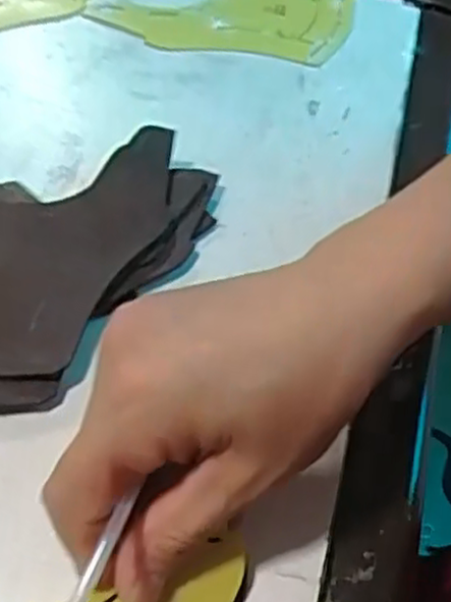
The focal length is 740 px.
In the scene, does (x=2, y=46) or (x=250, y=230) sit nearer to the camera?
(x=250, y=230)

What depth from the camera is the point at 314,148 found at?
0.392 metres

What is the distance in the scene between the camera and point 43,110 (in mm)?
389

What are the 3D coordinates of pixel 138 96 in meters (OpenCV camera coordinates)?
(-0.045, -0.103, 0.404)

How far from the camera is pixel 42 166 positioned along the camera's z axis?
0.364 m

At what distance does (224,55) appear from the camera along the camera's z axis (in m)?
0.431

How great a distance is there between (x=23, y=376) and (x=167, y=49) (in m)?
0.225

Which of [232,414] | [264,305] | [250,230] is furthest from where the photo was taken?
[250,230]

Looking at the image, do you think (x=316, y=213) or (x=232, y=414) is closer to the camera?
(x=232, y=414)

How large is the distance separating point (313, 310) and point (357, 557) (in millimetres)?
102

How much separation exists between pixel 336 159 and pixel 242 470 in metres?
0.216

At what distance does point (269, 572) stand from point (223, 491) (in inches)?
2.09

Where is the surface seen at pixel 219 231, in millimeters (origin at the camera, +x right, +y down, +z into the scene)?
(-3, -30, 346)

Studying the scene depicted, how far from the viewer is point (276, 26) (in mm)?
449

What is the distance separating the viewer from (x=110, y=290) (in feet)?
1.022

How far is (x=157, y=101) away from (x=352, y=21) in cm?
13.5

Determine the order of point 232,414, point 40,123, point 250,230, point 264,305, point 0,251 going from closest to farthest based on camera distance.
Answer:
point 232,414, point 264,305, point 0,251, point 250,230, point 40,123

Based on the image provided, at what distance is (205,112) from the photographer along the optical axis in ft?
1.300

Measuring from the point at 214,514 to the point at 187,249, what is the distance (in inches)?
5.63

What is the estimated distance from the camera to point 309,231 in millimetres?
353

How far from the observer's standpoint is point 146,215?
33.2 cm

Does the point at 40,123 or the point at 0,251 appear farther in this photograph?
the point at 40,123

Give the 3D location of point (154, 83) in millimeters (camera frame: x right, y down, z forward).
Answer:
(-38, -112, 413)
